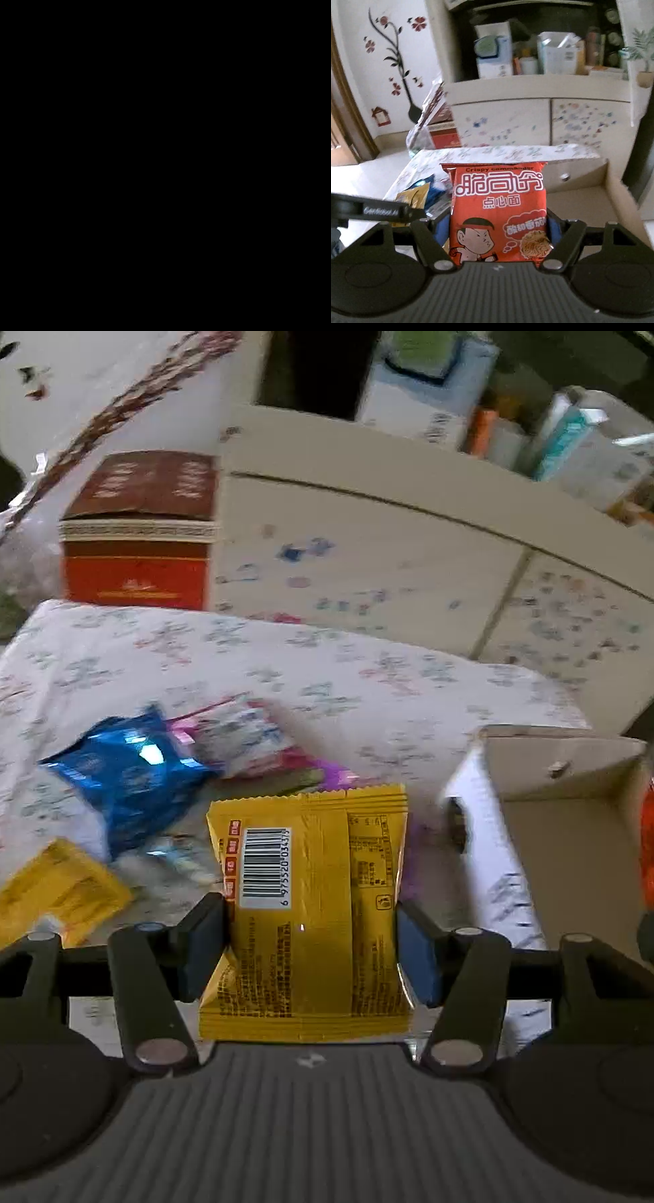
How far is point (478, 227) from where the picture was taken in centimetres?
10.9cm
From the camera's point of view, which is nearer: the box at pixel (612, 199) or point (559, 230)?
point (559, 230)
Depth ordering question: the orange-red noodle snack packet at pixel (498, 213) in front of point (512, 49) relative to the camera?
yep
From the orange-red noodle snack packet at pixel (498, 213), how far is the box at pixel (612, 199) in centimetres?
31.1cm
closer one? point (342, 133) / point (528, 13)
point (528, 13)
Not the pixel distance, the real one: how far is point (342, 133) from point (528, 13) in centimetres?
143.8cm
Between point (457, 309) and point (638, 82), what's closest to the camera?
point (457, 309)
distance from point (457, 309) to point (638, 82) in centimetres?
50.0cm
